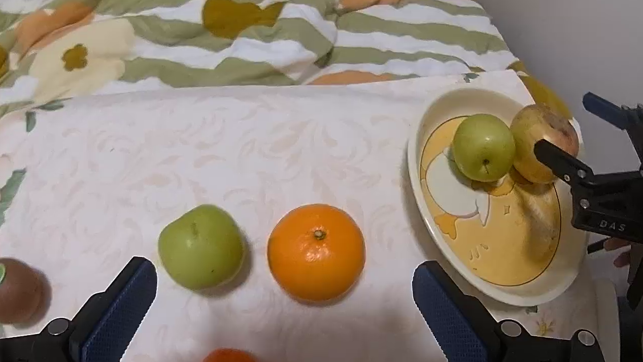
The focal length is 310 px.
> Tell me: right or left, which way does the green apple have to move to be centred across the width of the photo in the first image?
right
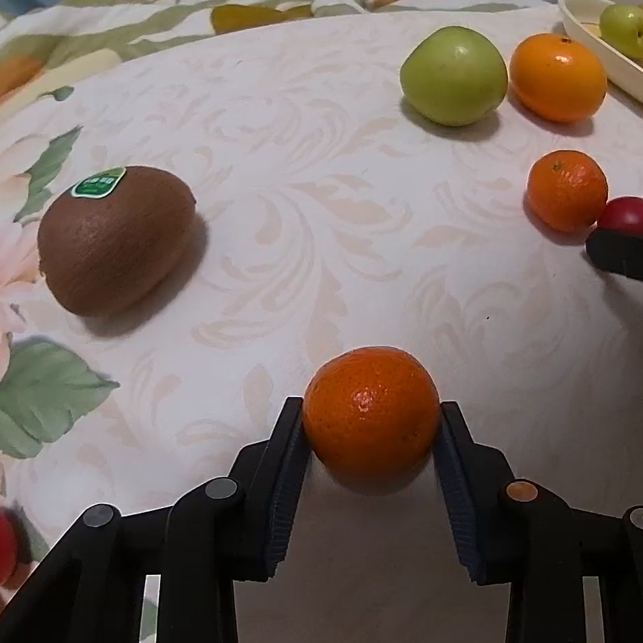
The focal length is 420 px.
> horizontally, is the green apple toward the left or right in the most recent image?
right
